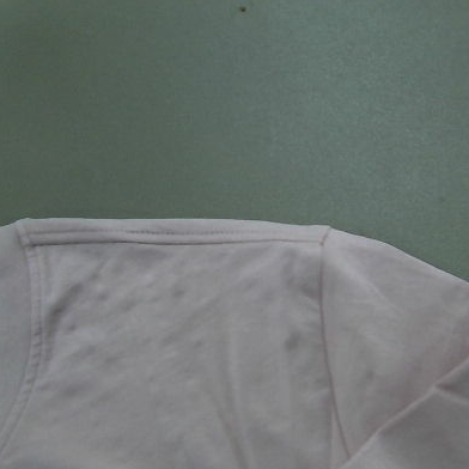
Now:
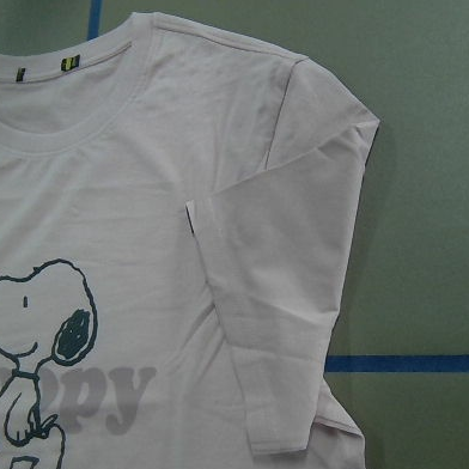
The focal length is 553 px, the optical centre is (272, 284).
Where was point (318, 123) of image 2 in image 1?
[403, 336]
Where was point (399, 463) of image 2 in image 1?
out of view
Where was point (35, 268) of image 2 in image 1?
out of view
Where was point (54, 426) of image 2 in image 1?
out of view
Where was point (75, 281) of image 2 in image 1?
out of view
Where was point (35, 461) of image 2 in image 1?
out of view
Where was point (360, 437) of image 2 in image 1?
out of view
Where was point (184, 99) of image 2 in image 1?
[133, 359]
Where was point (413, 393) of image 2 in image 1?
out of view
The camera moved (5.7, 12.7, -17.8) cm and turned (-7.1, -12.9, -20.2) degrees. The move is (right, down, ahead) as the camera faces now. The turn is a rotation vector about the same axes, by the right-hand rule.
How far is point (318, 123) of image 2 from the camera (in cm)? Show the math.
Same point in image 1: (403, 336)
Lens distortion: small
Without the rotation = (403, 336) rotated by (7.1, 12.9, 20.2) degrees = (523, 338)
Disparity in y = 338 - 123 = 215 px
Pixels from centre = 338 - 284 = 54 px
Depth = (focal length × move down - pixels from centre × move ahead) / disparity = (553 × 12.7 - 54 × (-17.8)) / 215 = (7023.1 - (-961.2)) / 215 = 7984.3 / 215 = 37.1 cm
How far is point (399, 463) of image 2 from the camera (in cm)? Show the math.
Same point in image 1: out of view, so can't triangulate
Depth ≈ 31.3 cm
